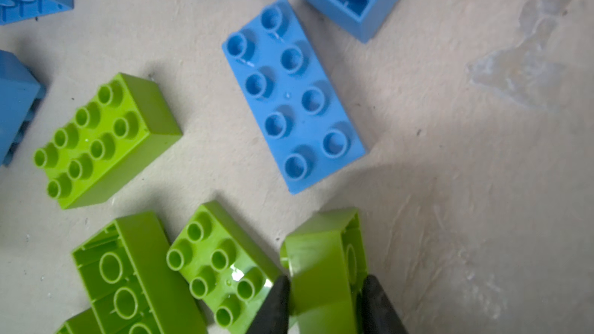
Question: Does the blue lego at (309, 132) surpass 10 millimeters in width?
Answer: yes

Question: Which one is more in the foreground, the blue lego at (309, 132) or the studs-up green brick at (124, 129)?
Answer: That's the blue lego.

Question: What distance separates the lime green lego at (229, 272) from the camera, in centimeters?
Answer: Estimated at 11 centimeters.

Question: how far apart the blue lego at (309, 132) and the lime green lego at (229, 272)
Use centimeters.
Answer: It comes to 7 centimeters.

